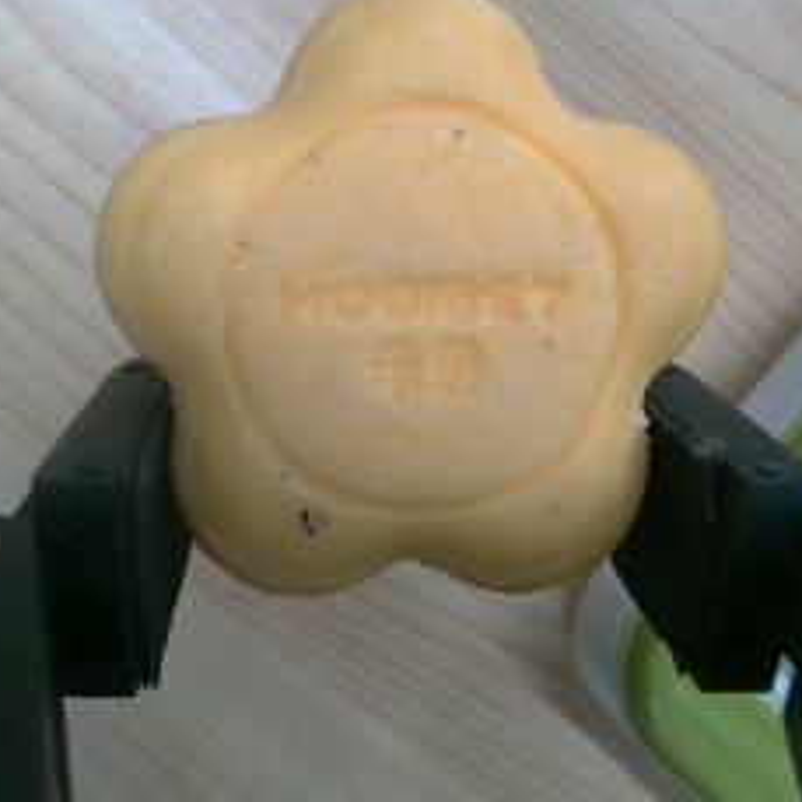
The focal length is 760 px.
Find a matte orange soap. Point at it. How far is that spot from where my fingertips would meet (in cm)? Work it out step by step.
Where the fingertips would meet: at (409, 425), depth ~ 11.2 cm
Matte orange soap: at (408, 253), depth ~ 6.8 cm
Forward = object depth - fingertip depth = 6.8 - 11.2 = -4.4 cm
Right of the fingertips ~ -0.4 cm
Down from the fingertips ~ -1.8 cm
Total distance = sqrt(forward**2 + right**2 + down**2) = sqrt((-4.4)**2 + (-0.4)**2 + (-1.8)**2) = 4.8 cm
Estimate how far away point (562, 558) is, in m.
0.077
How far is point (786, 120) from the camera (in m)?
0.172
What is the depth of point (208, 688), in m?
0.163
